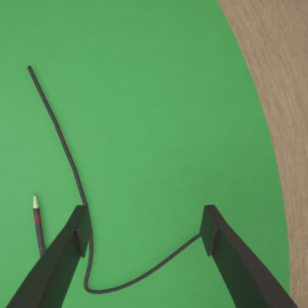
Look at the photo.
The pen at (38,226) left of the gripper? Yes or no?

Yes

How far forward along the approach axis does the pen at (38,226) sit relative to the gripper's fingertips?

4 in ahead.

